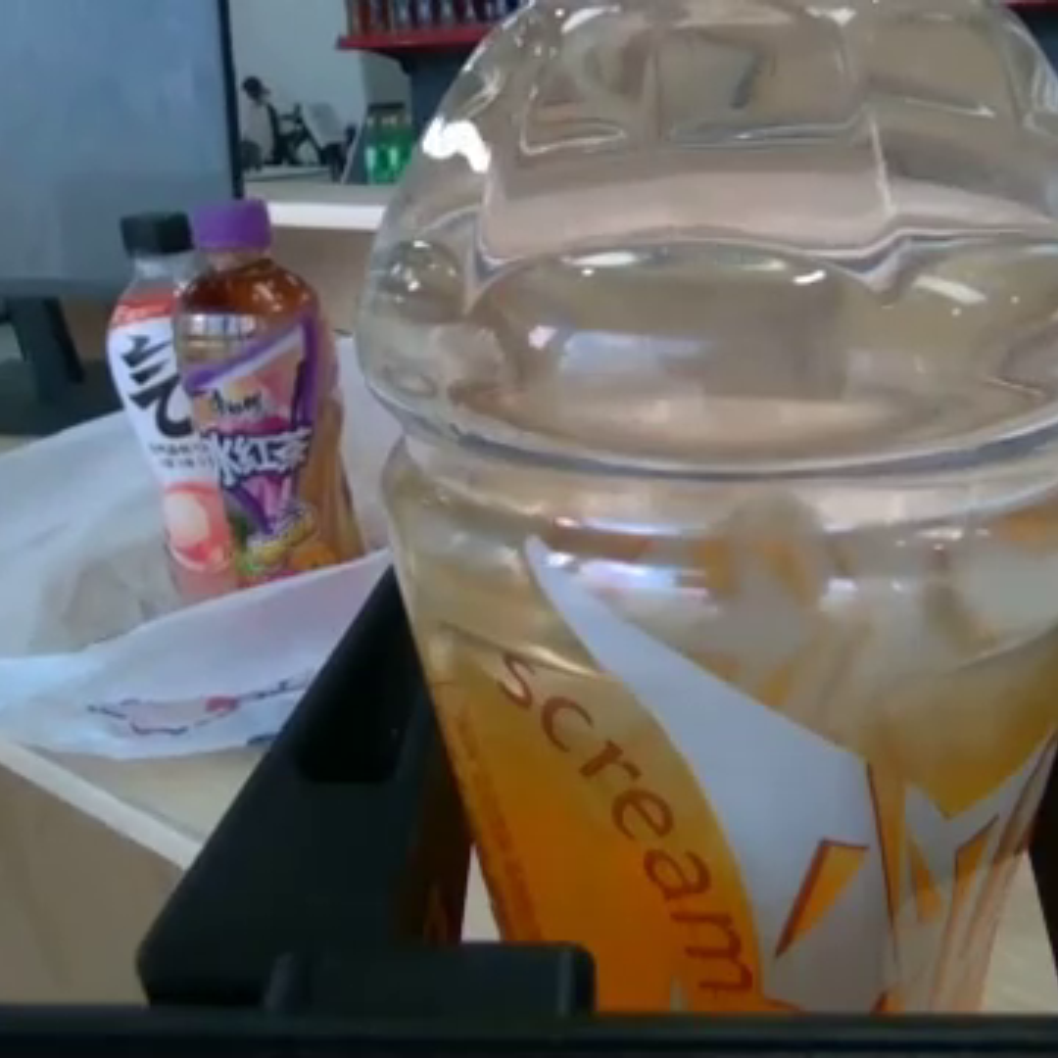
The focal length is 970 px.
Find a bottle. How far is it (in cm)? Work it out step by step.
Pixel: (254, 351)
Opposite edges: (215, 206), (312, 569)
Apparent size = √((312 - 215)² + (569 - 206)²) = 376 px
True size ≈ 16.4 cm
Depth = focal length × true size / apparent size = 970 × 16.4 / 376 = 42.3 cm
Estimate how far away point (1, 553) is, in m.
0.520
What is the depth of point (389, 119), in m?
2.364
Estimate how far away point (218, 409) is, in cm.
41.2
